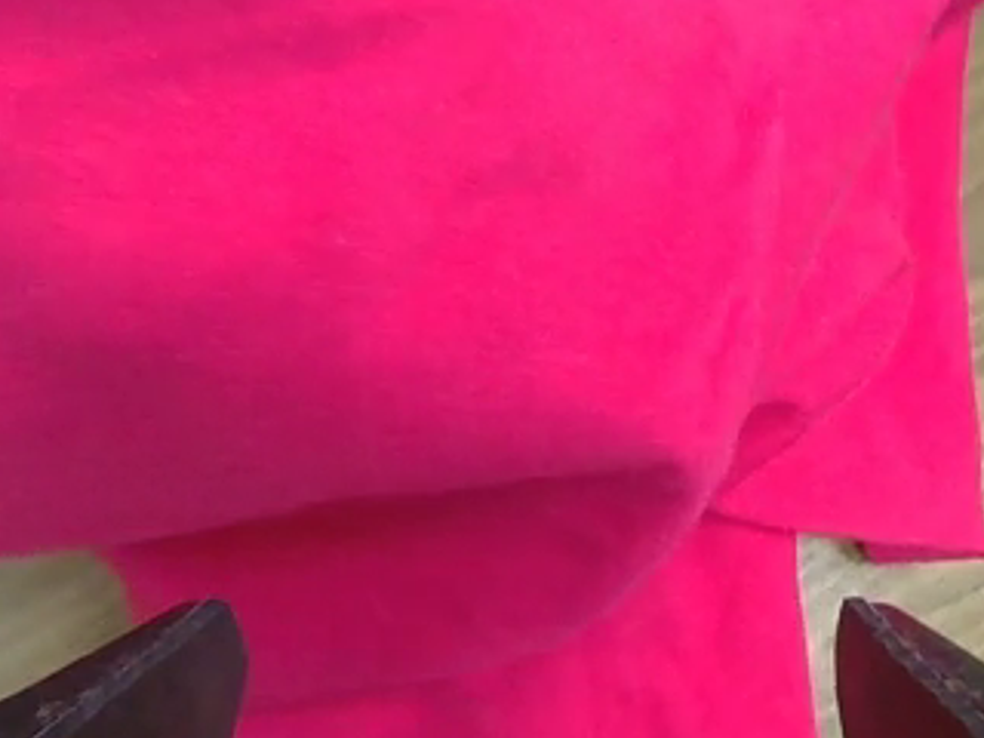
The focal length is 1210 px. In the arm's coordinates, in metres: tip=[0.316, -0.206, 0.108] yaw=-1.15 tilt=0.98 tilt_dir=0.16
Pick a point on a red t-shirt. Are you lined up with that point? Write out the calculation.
Red t-shirt: pixel (392, 293)
Spot straight below the gripper: (442, 608)
Gap right in the picture ≈ -0.019 m
Gap up in the picture ≈ 0.040 m
Picture right, in the arm's axes = (cos(yaw), sin(yaw)) = (cos(-1.15), sin(-1.15)) = (0.408, -0.913)
Picture up, in the arm's axes = (-sin(yaw), cos(yaw)) = (0.913, 0.408)
Move = gap right × picture right + gap up × picture up = -0.019 × (0.408, -0.913) + 0.040 × (0.913, 0.408) = (0.029, 0.034) m
Target = tip + move = (0.316, -0.206) + (0.029, 0.034) = (0.345, -0.172) m
Distance to move = √(0.029² + 0.034²) = 0.045 m
Lined up (within 0.02 m)? 0.045 ≥ 0.02, so no
